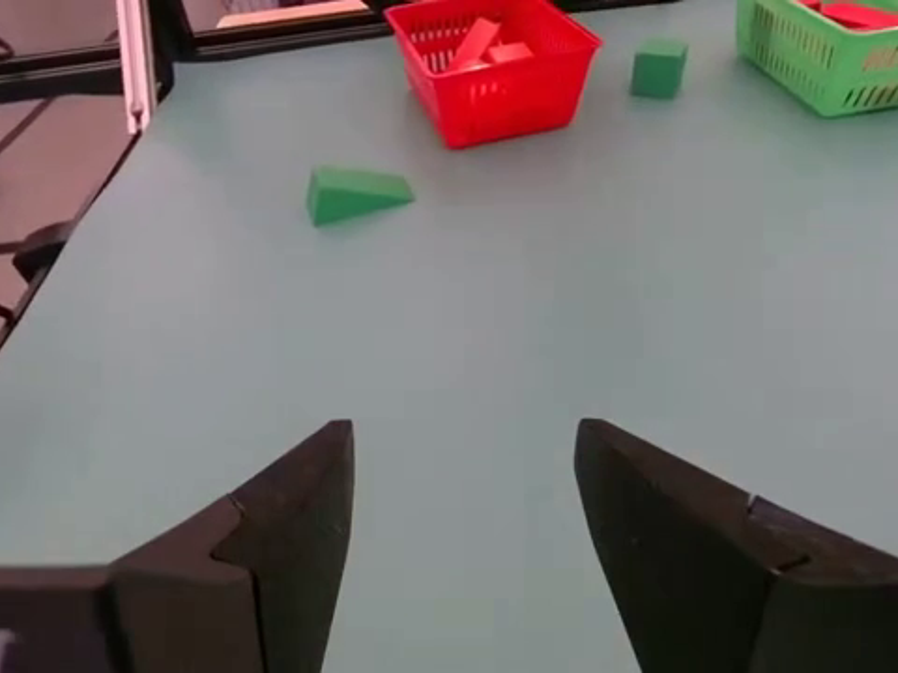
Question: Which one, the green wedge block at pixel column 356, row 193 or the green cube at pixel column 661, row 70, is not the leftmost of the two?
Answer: The green cube.

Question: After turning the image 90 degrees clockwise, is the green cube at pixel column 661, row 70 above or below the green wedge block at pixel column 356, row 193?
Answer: Below.

